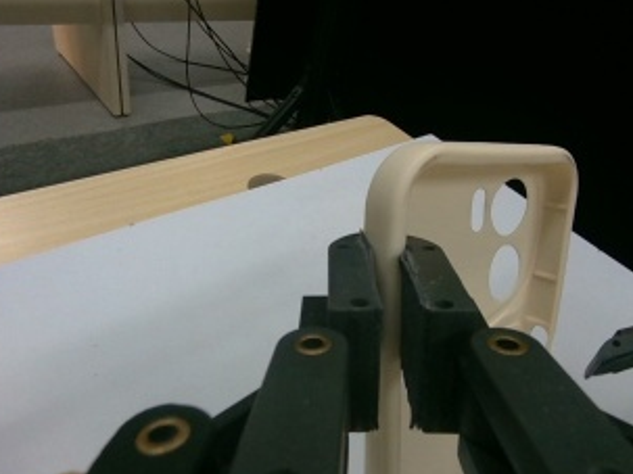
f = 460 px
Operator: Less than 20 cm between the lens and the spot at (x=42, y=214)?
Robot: no
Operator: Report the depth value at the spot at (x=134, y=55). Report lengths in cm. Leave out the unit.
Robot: 201.9
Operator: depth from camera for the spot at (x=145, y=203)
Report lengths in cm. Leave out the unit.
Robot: 42.2
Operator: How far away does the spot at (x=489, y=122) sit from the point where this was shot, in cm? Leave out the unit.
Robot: 107.4
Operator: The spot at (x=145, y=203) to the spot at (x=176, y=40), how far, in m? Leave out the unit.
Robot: 2.057
